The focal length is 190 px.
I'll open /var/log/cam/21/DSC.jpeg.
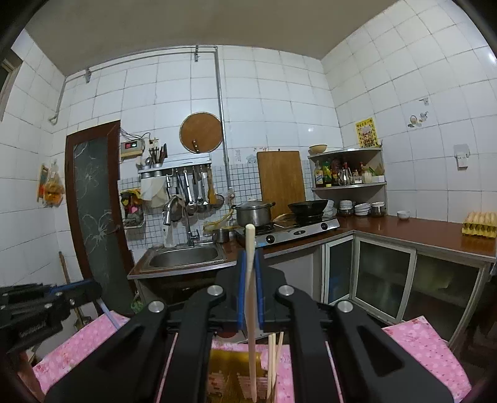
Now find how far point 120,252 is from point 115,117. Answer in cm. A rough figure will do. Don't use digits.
One hundred twenty-one centimetres.

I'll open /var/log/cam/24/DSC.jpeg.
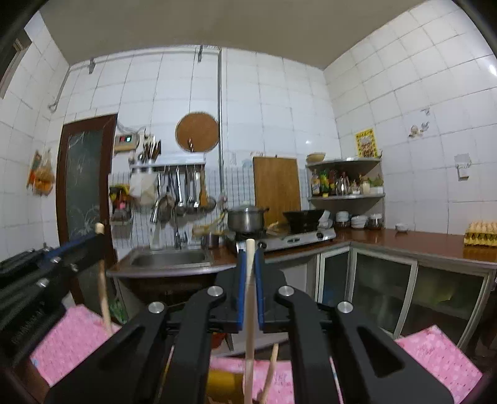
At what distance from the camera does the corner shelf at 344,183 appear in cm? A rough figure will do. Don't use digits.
One hundred fifty-one centimetres.

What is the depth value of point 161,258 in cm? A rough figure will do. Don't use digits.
One hundred six centimetres.

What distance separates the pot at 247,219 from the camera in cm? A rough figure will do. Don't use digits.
One hundred eighteen centimetres.

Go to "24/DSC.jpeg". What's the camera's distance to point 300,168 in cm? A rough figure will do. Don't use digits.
One hundred seventy-five centimetres.

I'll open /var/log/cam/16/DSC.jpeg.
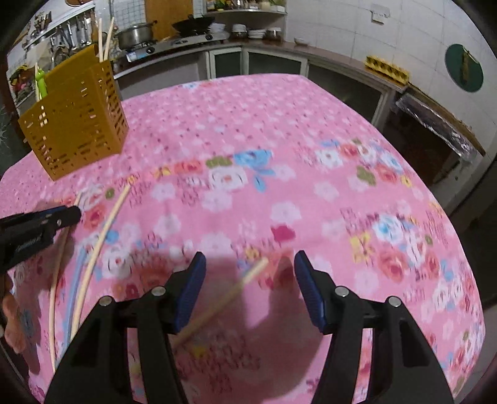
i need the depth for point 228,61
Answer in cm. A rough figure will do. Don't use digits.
One hundred seven centimetres.

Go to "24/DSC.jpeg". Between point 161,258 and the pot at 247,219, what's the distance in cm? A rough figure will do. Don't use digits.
Fifty-nine centimetres.

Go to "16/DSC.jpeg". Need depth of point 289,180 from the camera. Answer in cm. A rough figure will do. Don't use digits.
Eighteen centimetres.

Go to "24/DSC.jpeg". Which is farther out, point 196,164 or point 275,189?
Point 275,189.

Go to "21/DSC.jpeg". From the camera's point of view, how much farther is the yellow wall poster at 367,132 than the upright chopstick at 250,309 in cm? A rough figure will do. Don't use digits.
One hundred forty-four centimetres.

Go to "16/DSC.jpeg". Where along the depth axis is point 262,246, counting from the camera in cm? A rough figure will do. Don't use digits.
Fourteen centimetres.

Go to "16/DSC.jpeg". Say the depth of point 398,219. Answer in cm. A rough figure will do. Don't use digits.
Sixteen centimetres.

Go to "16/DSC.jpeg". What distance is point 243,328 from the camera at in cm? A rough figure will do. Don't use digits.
Eleven centimetres.

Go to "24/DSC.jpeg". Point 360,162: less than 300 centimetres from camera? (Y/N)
Y.

